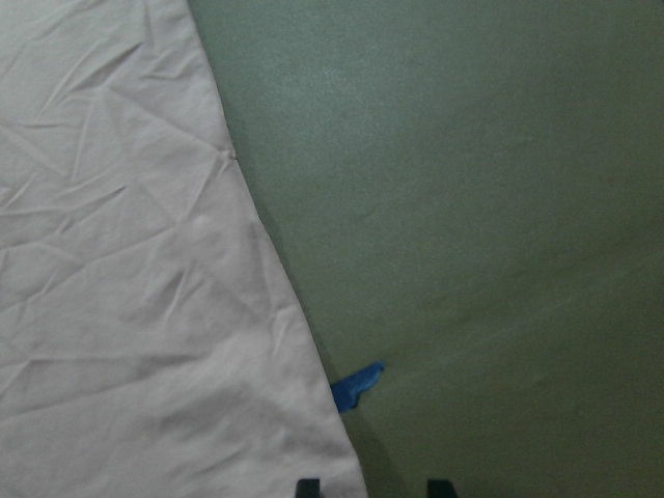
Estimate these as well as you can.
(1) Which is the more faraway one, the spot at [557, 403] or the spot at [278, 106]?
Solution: The spot at [278, 106].
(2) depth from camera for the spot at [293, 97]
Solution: 21.0 cm.
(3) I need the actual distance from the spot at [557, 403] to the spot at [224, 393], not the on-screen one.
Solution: 11.4 cm.
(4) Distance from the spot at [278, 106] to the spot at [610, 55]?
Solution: 14.0 cm.
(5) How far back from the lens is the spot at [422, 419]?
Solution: 16.2 cm.
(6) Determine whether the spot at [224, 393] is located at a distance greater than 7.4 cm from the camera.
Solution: Yes.
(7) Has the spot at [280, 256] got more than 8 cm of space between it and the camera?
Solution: Yes.
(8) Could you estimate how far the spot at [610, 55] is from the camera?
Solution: 19.8 cm.
